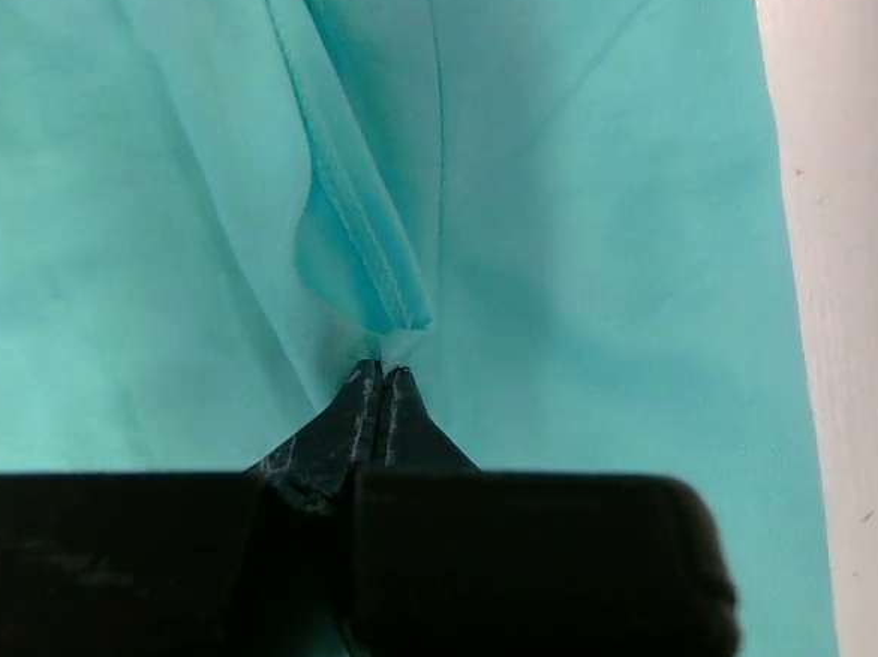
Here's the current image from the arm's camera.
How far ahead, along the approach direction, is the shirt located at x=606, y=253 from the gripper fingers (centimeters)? approx. 4.6 centimeters
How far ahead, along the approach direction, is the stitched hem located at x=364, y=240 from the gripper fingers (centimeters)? approx. 4.5 centimeters
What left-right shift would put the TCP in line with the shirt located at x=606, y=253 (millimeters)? 65 millimeters right
